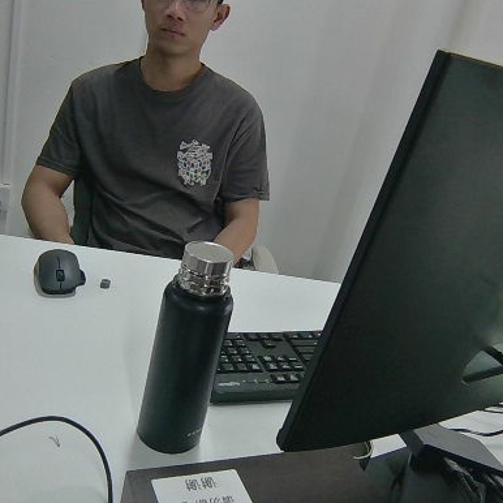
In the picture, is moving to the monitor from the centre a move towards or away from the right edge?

Towards.

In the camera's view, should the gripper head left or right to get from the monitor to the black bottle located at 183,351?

Left.

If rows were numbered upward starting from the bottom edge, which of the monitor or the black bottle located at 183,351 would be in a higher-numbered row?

The monitor.

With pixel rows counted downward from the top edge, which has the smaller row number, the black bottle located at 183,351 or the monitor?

The monitor.

